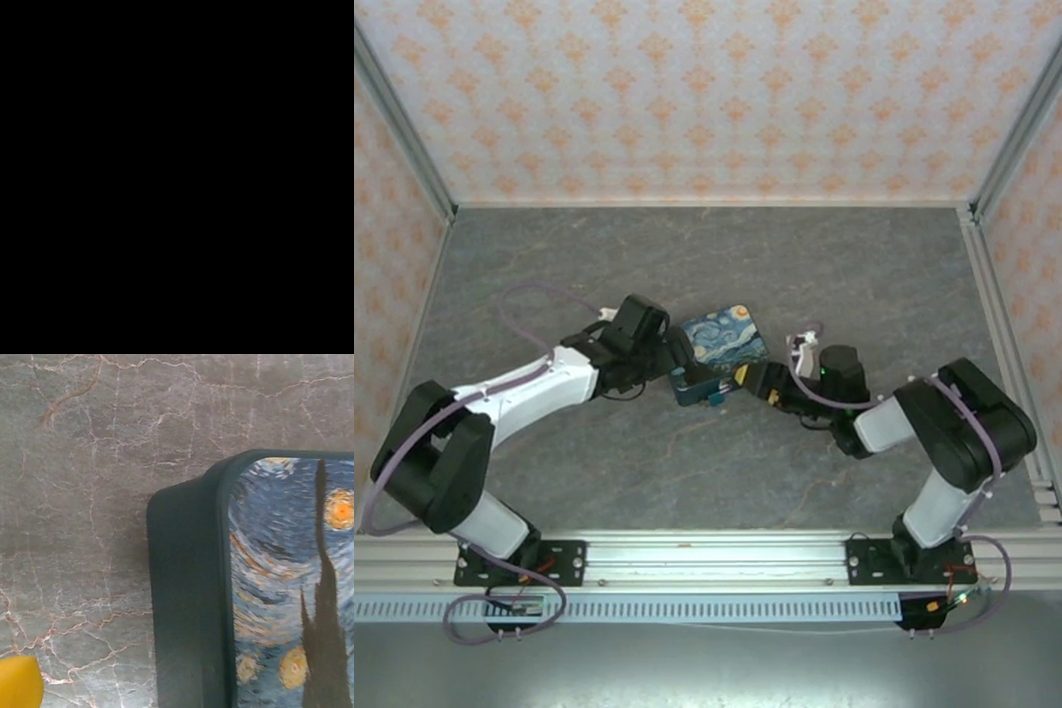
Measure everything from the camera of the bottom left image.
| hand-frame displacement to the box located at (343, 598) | right: 4.3cm, up: 1.2cm and forward: 1.8cm |
